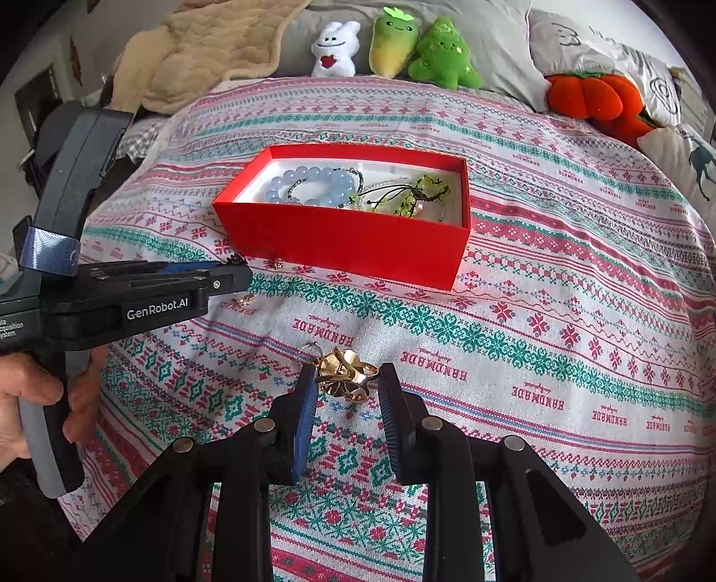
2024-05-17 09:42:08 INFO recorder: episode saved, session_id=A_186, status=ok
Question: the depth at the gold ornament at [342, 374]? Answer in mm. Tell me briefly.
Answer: Somewhere near 125mm.

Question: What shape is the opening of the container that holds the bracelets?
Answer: The opening is roughly rectangular.

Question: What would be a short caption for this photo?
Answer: Gripper holding jewelry on a bed

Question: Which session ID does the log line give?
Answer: The session ID is A_186.

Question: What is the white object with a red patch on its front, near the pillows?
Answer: It is a small plush toy.

